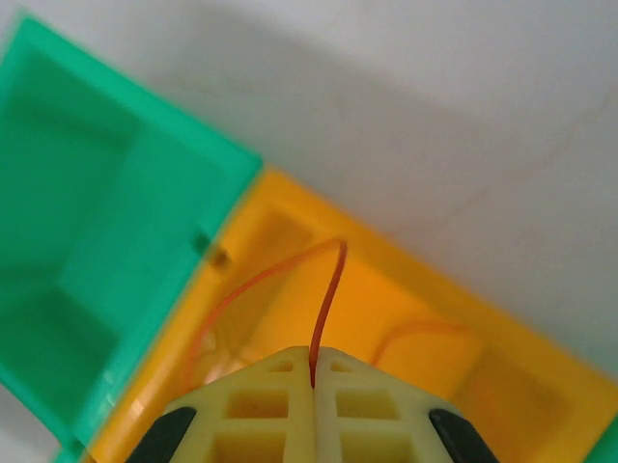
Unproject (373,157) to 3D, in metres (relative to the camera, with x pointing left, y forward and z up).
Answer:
(-0.033, 0.191, 0.037)

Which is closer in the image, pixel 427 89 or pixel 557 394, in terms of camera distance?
pixel 557 394

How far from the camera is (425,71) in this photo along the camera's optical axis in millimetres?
186

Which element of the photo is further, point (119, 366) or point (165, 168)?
point (165, 168)

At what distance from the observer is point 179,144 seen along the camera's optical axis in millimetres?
132

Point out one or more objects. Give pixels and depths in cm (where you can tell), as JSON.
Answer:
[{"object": "orange strand", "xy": [329, 295]}, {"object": "orange bin", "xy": [541, 386], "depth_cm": 10.6}]

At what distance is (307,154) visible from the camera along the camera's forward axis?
199 millimetres

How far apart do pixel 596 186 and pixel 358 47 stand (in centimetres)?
12.9

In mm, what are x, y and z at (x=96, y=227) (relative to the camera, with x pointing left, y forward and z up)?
(127, 227, 3)

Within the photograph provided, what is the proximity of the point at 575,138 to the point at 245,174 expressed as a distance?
0.151 m

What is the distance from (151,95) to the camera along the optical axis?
13.3cm

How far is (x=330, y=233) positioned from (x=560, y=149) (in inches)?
5.02

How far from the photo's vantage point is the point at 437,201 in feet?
0.602

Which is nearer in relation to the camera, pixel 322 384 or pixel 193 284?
pixel 322 384

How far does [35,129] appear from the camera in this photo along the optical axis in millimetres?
168

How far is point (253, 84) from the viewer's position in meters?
0.207

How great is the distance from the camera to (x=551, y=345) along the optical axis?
0.332ft

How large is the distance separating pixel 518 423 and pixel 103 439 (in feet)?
0.455
